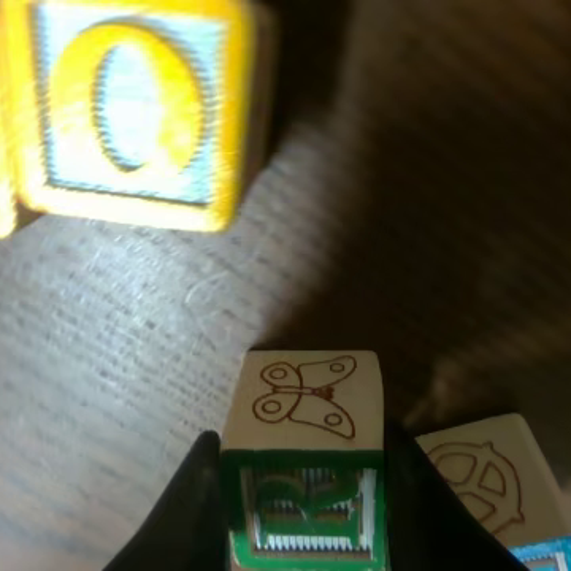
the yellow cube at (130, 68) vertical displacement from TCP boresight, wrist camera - Up 6.9 cm.
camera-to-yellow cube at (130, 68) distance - 6.1 cm.
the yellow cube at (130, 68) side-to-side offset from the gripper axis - Left 1.8 cm.
